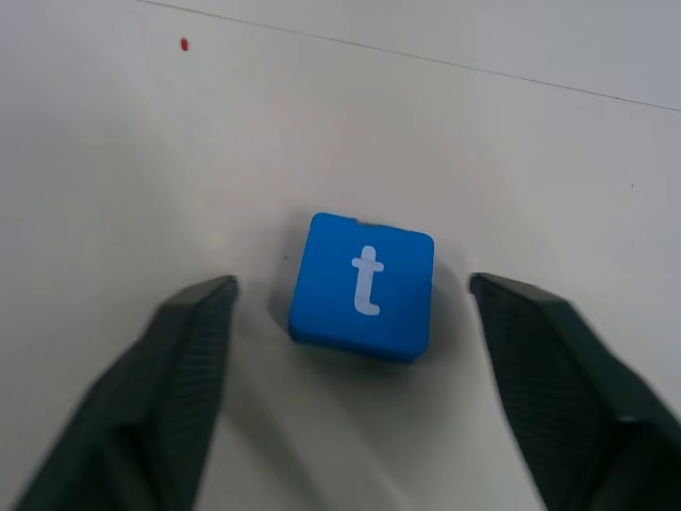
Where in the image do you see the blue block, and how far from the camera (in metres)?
[362,284], 0.096 metres

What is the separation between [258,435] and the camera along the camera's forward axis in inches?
3.47

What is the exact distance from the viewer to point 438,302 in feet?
0.360

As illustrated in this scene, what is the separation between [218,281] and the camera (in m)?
0.097

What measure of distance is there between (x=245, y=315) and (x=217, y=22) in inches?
4.47

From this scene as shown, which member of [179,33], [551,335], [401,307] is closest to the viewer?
[551,335]

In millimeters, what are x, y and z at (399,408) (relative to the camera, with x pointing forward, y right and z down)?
(95, 15, 35)

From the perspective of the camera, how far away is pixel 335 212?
118 millimetres

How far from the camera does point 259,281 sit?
10.6cm

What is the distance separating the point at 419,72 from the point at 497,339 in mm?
106

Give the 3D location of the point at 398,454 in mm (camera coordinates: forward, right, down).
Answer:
(89, 14, 43)

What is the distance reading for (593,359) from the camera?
6.4cm

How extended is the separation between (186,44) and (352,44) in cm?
5.9

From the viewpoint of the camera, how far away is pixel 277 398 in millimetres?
93

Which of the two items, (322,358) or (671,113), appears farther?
(671,113)

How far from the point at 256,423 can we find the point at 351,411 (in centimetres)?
2.1

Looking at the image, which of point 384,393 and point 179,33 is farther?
point 179,33

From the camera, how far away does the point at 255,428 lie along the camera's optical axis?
0.291 feet
